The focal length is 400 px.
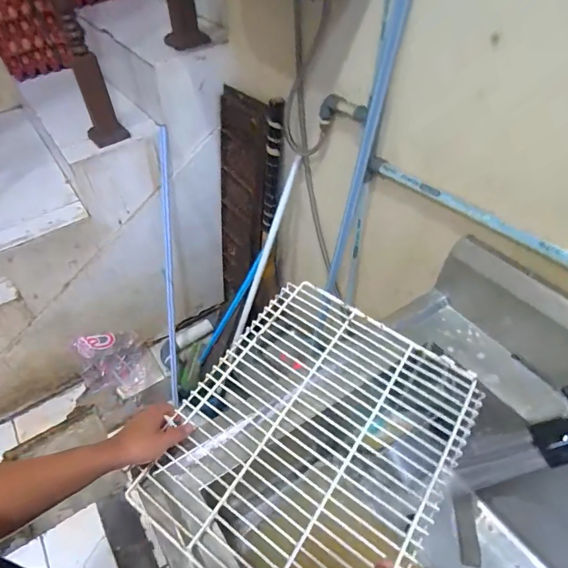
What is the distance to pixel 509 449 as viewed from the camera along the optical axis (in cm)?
51.5

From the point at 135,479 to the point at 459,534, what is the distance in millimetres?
624

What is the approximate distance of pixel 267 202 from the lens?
1162 mm

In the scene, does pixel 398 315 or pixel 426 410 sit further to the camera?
pixel 398 315

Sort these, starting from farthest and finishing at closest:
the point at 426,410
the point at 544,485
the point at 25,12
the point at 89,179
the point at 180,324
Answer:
1. the point at 180,324
2. the point at 25,12
3. the point at 89,179
4. the point at 544,485
5. the point at 426,410

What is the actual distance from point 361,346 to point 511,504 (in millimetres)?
416

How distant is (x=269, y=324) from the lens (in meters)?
0.733

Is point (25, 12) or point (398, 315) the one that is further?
point (25, 12)

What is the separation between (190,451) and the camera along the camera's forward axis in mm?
596

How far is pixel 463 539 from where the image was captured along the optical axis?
78.2cm

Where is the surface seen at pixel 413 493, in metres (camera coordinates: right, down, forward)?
(0.182, 0.303, 0.584)

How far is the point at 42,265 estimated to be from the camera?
3.637 ft

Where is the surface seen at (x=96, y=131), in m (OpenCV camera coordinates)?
(-0.534, -0.430, 1.085)

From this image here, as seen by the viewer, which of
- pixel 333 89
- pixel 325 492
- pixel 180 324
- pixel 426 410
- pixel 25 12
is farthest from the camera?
pixel 180 324

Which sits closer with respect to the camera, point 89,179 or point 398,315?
point 398,315

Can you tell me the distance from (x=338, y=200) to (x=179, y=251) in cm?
68.2

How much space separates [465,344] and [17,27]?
159.4 cm

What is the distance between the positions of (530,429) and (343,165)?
66.2cm

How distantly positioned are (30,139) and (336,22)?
46.53 inches

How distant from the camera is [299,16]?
78.6 cm

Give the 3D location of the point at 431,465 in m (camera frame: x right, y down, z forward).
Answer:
(0.216, 0.272, 0.612)

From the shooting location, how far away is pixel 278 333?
28.68 inches

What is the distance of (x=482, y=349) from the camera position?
75.8cm
